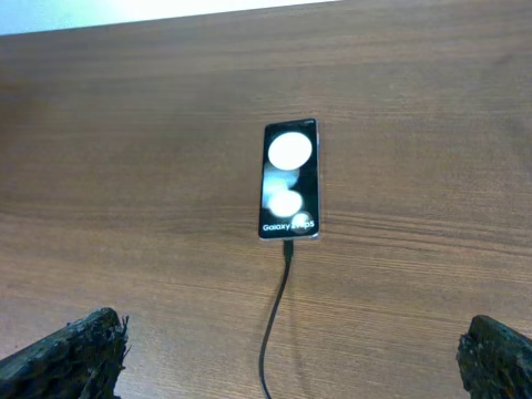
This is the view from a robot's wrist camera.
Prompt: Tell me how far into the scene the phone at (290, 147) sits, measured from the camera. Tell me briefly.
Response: The phone at (290, 147) appears at a camera distance of 46.3 cm.

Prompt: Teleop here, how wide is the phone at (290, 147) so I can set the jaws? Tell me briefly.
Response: The breadth of the phone at (290, 147) is about 7.1 cm.

